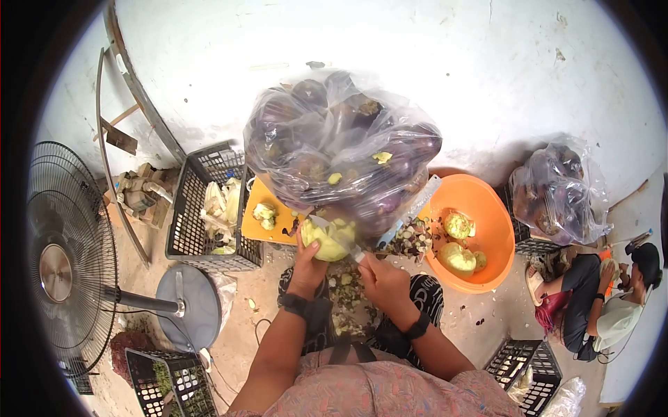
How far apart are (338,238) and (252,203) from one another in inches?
15.28

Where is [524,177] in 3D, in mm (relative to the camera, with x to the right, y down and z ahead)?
(688, -173, 644)

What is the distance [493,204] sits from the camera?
833 mm

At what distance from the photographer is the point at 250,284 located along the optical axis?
79.3 cm

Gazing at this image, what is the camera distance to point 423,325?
12.95 inches

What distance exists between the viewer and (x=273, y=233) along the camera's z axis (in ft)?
1.963

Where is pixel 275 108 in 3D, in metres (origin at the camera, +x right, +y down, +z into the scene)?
(-0.166, -0.240, 0.389)

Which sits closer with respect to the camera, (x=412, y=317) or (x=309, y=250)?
(x=412, y=317)

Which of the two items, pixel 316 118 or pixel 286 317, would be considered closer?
pixel 286 317

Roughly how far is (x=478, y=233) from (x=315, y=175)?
0.882 metres

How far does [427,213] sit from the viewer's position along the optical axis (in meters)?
0.659

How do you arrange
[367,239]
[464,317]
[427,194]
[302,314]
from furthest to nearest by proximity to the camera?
[464,317], [427,194], [367,239], [302,314]

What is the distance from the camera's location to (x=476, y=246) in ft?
3.038

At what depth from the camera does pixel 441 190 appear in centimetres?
94.5

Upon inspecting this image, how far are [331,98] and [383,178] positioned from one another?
22.9 centimetres

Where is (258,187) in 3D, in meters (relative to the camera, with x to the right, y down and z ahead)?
(-0.308, -0.110, 0.646)

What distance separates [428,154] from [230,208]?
81.2cm

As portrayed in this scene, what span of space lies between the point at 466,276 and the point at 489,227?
0.291 metres

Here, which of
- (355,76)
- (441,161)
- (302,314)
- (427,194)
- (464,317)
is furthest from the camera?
(441,161)

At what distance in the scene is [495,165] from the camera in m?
0.893

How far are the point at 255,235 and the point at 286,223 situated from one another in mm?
101

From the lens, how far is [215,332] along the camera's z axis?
650 mm
